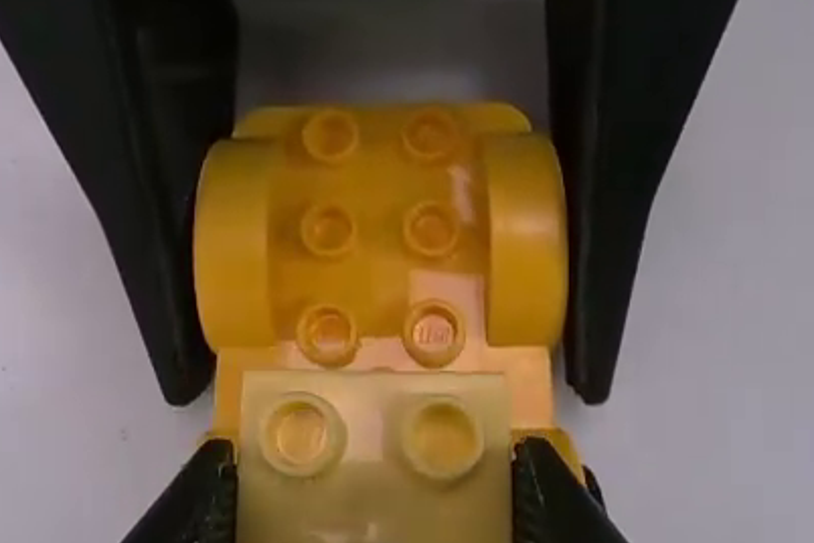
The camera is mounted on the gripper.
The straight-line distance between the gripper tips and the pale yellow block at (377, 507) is 0.2 in.
